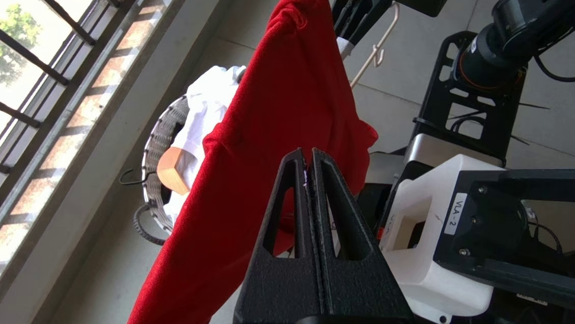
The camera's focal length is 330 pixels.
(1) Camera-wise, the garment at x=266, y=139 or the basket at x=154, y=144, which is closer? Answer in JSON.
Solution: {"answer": "garment"}
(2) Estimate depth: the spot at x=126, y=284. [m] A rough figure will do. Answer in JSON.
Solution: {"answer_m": 1.02}
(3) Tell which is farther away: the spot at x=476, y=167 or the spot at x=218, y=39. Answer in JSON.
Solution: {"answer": "spot at x=218, y=39"}
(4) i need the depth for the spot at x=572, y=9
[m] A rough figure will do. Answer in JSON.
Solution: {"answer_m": 0.42}
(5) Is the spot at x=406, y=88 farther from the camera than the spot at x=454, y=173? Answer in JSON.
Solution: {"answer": true}
